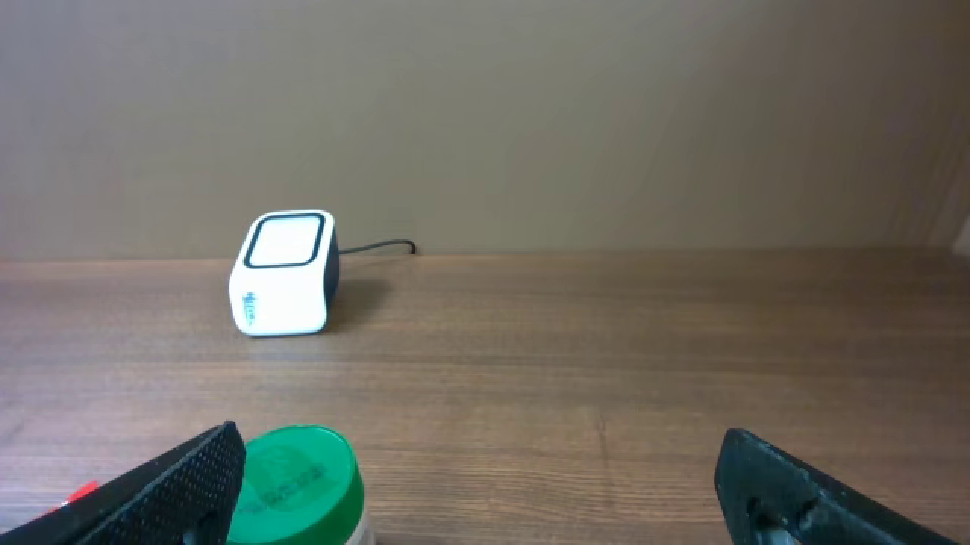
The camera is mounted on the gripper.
1. Relative to the gripper, where exactly is the green lid: left/right, above/below, ahead/behind?
8 cm to the left, 10 cm down, 7 cm forward
